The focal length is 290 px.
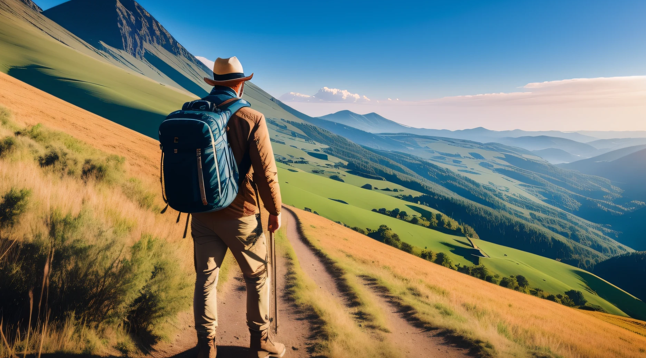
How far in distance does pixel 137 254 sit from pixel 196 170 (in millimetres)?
2001

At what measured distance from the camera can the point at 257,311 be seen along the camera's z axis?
119 inches

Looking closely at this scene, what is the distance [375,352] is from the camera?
4.04 m

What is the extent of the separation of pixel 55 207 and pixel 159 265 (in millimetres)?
1790

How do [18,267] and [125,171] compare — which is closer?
[18,267]

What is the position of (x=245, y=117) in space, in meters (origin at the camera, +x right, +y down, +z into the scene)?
(-0.75, -0.59, 2.79)

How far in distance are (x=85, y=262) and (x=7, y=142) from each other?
5.59m

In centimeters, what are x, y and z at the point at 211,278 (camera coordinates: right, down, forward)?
(-115, 103, 294)

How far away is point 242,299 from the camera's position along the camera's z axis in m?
5.26

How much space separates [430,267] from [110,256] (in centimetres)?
2392

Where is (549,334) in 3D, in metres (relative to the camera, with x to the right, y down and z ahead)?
(4.91, 3.39, 6.48)

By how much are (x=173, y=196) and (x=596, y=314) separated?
38.9 meters

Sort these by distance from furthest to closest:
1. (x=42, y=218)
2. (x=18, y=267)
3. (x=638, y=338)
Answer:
(x=638, y=338) → (x=42, y=218) → (x=18, y=267)

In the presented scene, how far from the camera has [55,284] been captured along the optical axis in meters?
2.92

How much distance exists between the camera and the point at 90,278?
3108 millimetres

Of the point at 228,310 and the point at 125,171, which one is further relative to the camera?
the point at 125,171

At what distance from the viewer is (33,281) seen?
111 inches

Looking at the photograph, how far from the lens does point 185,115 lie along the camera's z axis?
2.49 meters

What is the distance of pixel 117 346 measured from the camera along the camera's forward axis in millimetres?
2907

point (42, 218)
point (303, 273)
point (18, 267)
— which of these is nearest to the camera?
point (18, 267)

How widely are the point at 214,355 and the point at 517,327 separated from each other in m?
6.41

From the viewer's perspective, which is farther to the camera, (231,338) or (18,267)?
(231,338)

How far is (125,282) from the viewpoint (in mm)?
3215
